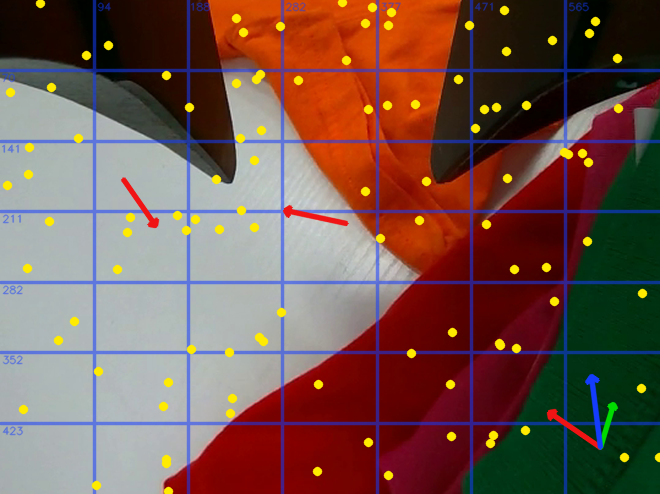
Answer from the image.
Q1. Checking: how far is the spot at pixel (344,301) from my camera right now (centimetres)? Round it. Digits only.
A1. 18

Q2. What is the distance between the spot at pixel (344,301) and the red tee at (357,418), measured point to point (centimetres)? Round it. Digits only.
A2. 5

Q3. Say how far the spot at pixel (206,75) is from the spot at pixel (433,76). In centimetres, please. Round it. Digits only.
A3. 12

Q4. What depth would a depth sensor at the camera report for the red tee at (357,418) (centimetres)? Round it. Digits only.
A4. 14

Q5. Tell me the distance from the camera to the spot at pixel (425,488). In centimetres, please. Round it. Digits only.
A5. 12

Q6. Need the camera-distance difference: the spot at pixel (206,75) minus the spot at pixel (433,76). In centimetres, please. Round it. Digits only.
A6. -9

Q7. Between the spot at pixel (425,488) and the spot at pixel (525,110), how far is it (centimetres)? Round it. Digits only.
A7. 9

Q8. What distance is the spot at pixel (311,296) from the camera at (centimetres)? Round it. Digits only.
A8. 19

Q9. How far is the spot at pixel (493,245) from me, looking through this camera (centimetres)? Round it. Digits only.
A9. 15

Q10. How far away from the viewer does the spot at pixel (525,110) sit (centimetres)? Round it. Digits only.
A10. 9

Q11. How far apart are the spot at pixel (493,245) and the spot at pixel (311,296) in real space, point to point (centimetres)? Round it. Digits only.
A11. 7

